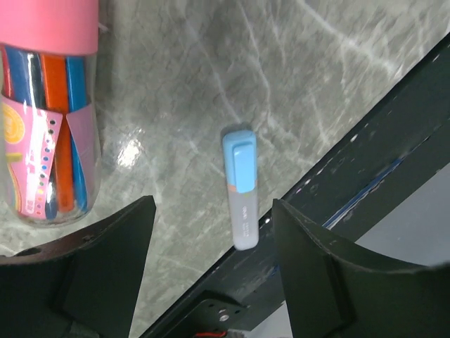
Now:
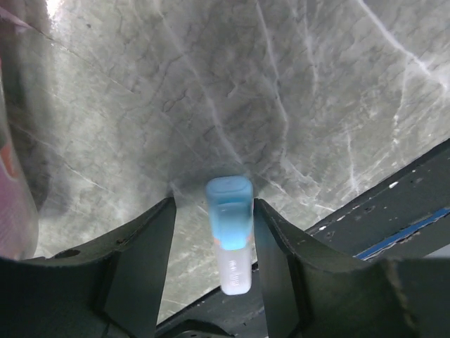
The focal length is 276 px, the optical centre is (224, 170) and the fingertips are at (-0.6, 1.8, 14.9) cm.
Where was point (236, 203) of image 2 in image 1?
[246, 145]
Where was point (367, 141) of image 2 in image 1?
[327, 101]
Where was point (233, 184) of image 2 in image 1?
[242, 133]
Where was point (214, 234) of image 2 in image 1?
[230, 181]
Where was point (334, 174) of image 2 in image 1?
[308, 130]
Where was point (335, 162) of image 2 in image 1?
[307, 119]
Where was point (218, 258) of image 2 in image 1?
[232, 206]
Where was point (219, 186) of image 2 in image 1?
[233, 135]
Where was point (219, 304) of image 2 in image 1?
[232, 270]
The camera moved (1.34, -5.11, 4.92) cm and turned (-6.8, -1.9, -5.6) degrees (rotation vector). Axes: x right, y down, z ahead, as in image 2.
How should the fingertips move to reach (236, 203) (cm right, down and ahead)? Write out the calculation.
Match in image 1: (246, 145)
Lens distortion: small
Without the rotation = (246, 145) rotated by (6.8, 1.9, 5.6) degrees = (260, 114)
Disparity in y = 114 - 203 = -89 px
Pixels from centre = 114 - 170 = -56 px
Depth = (focal length * move down - pixels from centre * move ahead) / disparity = (276 * (-5.11) - (-56) * 4.92) / (-89) = (-1410.36 - (-275.52)) / (-89) = -1134.84 / (-89) = 12.8 cm
Right of the camera = (x - centre x) * depth / focal length = (236 - 224) * 12.8 / 276 = 0.6 cm
Down from the camera = (y - centre y) * depth / focal length = (203 - 170) * 12.8 / 276 = 1.5 cm
Offset = (right, down, depth) - fingertips = (0.6, 1.5, 12.8) - (-0.6, 1.8, 14.9) = (1.2, -0.3, -2.1) cm
Between the fingers? no
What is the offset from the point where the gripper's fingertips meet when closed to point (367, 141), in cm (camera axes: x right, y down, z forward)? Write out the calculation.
Match in image 1: (327, 101)
Lens distortion: small
Without the rotation = (327, 101) rotated by (6.8, 1.9, 5.6) degrees = (350, 75)
Disparity in y = 75 - 141 = -66 px
Pixels from centre = 75 - 170 = -95 px
Depth = (focal length * move down - pixels from centre * move ahead) / disparity = (276 * (-5.11) - (-95) * 4.92) / (-66) = (-1410.36 - (-467.4)) / (-66) = -942.96 / (-66) = 14.3 cm
Right of the camera = (x - centre x) * depth / focal length = (367 - 224) * 14.3 / 276 = 7.4 cm
Down from the camera = (y - centre y) * depth / focal length = (141 - 170) * 14.3 / 276 = -1.5 cm
Offset = (right, down, depth) - fingertips = (7.4, -1.5, 14.3) - (-0.6, 1.8, 14.9) = (8.0, -3.3, -0.6) cm
Between the fingers? no
